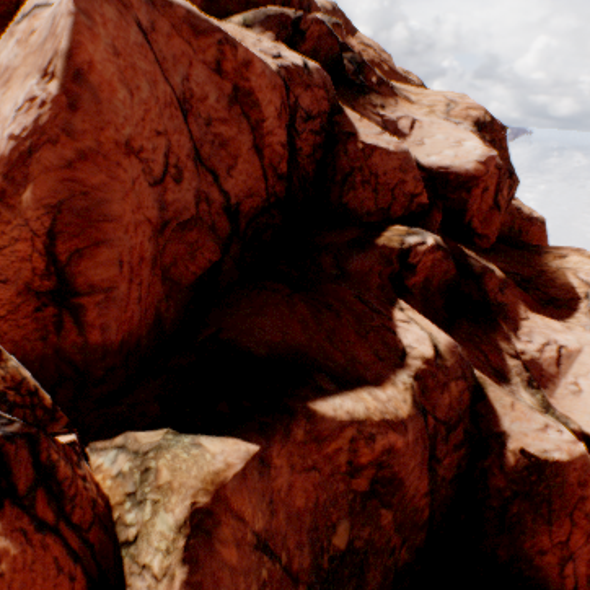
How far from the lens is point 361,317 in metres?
19.5

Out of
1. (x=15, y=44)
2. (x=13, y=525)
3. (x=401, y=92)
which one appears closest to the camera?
(x=13, y=525)

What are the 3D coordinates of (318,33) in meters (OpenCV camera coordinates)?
(1.32, -14.88, 30.25)

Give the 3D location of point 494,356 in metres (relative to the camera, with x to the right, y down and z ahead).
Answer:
(8.72, 2.71, 23.04)

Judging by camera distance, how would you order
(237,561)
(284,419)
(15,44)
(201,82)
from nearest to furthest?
(237,561) → (284,419) → (15,44) → (201,82)

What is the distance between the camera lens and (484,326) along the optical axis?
79.1 ft

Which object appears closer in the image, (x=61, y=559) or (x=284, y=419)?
(x=61, y=559)

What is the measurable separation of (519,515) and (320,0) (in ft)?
135

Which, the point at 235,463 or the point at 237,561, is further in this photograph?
the point at 235,463

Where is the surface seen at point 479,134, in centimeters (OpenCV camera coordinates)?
(1183, -1025, 3414)

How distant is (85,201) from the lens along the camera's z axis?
45.6ft

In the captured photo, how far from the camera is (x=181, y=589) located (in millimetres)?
8382

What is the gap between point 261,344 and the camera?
16.5 meters

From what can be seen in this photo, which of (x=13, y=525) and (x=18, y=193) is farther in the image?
(x=18, y=193)

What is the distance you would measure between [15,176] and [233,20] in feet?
65.6

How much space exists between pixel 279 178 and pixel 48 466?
1854 centimetres

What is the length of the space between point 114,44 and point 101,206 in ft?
16.5

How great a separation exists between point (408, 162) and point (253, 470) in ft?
64.9

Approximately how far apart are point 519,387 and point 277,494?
14.2 metres

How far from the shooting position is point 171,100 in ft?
59.4

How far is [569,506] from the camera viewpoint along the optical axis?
18938 mm

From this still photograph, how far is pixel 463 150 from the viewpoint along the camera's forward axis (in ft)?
96.9

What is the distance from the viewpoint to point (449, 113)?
34.7 metres
